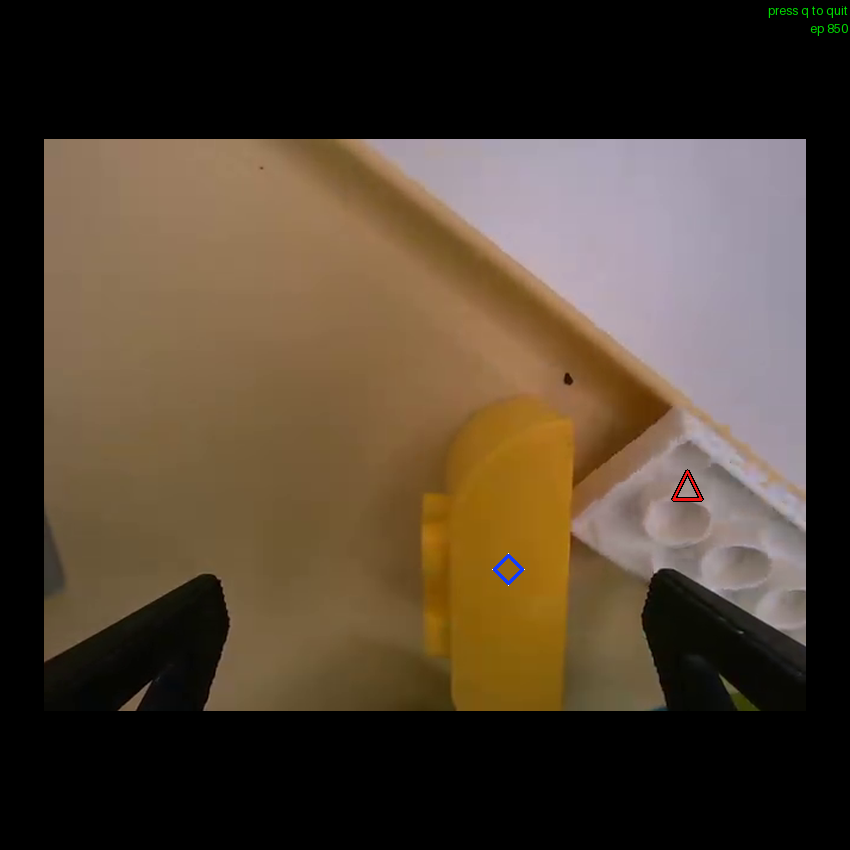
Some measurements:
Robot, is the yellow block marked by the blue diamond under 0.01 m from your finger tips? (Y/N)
N
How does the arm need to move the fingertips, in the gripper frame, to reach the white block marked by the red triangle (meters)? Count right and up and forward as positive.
[+0.049, +0.023, +0.007]
